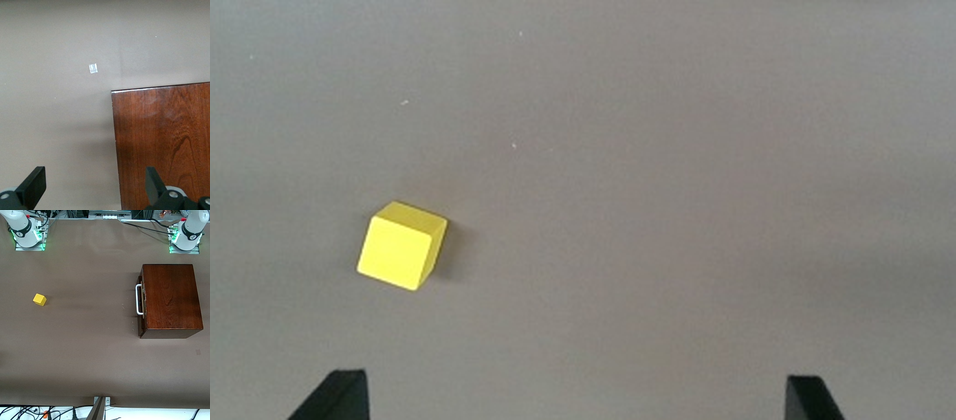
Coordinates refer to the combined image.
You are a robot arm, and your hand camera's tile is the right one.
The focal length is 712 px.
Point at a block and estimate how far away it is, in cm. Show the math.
Pixel: (401, 244)
Edge pixels: (389, 283), (414, 207)
Span in pixels = √((414 - 389)² + (283 - 207)²) = 80 px
Real span ≈ 6.4 cm
Distance from the camera = focal length × real span / span in pixels = 712 × 6.4 / 80 = 57.0 cm
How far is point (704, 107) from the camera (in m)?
0.581
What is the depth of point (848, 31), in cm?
56.9
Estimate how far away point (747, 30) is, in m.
0.570
